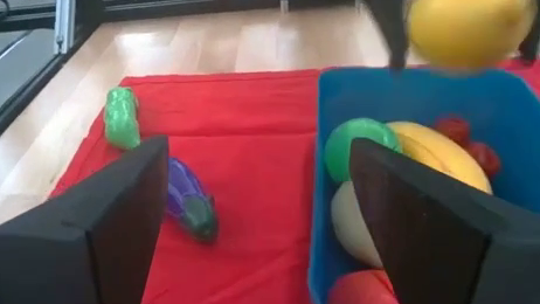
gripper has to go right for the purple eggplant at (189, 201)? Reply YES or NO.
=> NO.
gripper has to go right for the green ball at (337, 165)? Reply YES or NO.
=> YES.
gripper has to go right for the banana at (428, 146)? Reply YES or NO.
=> YES.
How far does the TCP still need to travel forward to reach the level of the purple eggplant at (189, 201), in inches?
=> 4.3 inches.
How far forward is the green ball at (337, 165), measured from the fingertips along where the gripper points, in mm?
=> 114 millimetres.
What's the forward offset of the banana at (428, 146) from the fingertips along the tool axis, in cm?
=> 11.9 centimetres.
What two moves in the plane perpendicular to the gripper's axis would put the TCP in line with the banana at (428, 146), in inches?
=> Right: 4.8 inches / down: 2.3 inches.
